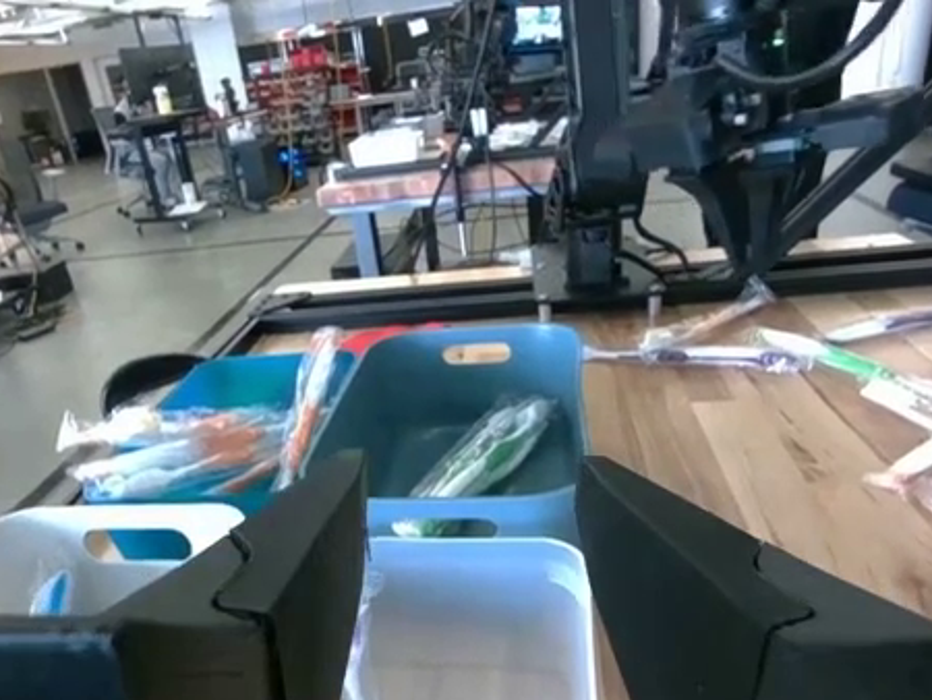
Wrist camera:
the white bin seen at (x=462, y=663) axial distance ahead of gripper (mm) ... 145
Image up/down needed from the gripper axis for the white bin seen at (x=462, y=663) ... down
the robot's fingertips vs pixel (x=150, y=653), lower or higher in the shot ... higher
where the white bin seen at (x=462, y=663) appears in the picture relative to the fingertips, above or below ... below
